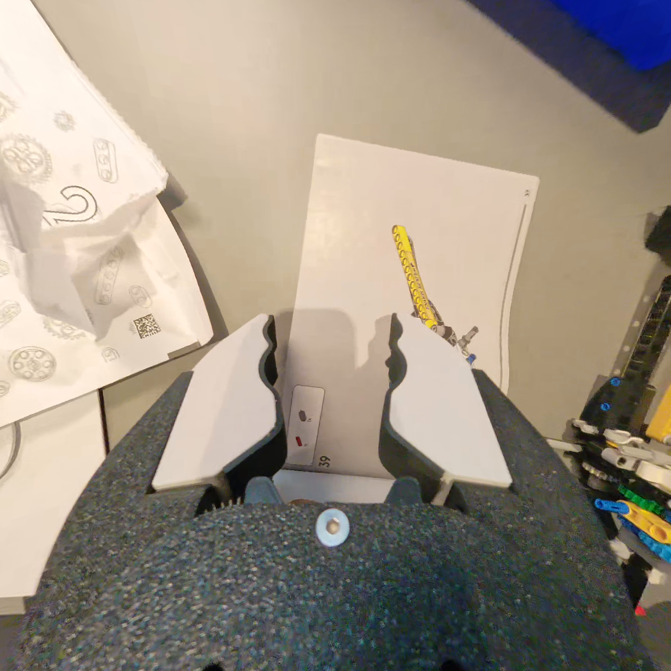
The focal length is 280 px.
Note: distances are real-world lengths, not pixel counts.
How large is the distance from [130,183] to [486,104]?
18.5 centimetres

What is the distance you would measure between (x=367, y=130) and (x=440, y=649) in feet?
0.614

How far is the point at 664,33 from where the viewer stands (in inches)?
5.23

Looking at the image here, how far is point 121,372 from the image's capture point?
5.85 inches

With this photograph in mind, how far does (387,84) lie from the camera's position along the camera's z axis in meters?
0.146

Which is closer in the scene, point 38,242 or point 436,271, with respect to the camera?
point 38,242

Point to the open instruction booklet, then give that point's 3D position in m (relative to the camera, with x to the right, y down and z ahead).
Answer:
[409, 237], at (0.041, -0.055, 0.157)

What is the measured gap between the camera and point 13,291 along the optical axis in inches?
5.40

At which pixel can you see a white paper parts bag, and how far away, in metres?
(69, 232), 0.132 metres

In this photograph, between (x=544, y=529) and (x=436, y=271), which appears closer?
(x=544, y=529)

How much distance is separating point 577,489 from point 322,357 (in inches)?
4.33

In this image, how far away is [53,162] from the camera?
0.123 metres

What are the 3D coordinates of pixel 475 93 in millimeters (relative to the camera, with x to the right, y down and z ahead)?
(75, -129, 150)

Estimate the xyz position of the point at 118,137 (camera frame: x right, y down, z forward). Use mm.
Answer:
(-97, -88, 126)

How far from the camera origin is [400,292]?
160 millimetres

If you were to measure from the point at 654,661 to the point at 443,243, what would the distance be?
0.378 meters

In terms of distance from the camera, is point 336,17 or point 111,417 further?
point 111,417

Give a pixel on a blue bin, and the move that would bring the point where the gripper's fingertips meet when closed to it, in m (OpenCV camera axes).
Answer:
[617, 40], offset (0.146, -0.143, 0.001)

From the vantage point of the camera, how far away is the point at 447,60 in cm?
14.6

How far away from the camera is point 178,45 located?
0.450 feet
